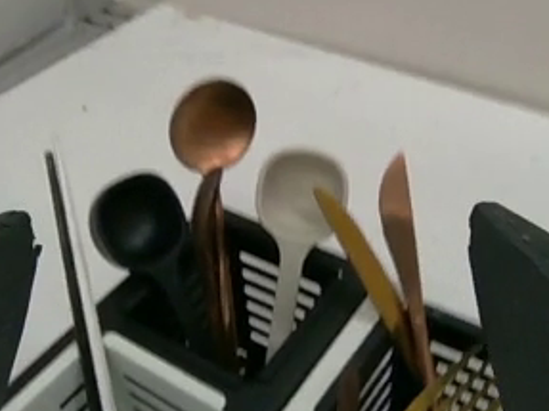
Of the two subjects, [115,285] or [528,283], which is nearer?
[528,283]

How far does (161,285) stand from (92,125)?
1.244 ft

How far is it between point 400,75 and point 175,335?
1.452 feet

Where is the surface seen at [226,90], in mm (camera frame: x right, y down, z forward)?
(-25, -59, 386)

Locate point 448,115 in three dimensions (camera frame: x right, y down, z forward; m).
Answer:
(0.158, -0.082, 0.683)

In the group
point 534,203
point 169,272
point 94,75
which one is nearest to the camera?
point 169,272

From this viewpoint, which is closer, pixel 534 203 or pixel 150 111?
pixel 534 203

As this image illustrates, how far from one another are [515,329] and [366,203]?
476 mm

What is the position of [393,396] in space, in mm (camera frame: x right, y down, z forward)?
(55, 88, 363)

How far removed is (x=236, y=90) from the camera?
38.8 cm

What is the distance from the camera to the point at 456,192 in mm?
602

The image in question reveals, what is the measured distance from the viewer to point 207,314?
383 mm

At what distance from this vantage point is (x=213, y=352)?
0.38 meters

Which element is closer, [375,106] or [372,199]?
[372,199]

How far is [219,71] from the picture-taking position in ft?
2.52

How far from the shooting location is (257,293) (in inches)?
16.29

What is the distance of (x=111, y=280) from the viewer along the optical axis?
0.40 metres

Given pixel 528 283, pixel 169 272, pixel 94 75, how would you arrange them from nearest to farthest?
pixel 528 283
pixel 169 272
pixel 94 75

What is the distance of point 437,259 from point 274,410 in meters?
0.27

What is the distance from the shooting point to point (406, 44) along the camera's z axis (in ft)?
2.38

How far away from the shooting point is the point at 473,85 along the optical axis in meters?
0.71

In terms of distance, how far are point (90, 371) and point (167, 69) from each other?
19.21 inches
